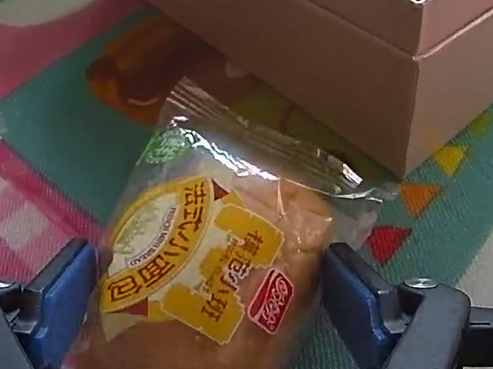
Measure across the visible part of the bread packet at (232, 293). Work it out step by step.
True size ≈ 5.0 cm
Endpoints: (109, 230), (302, 330)
Apparent size = √((302 - 109)² + (330 - 230)²) = 217 px
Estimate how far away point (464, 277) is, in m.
0.167
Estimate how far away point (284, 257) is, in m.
0.132
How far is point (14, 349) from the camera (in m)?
0.078
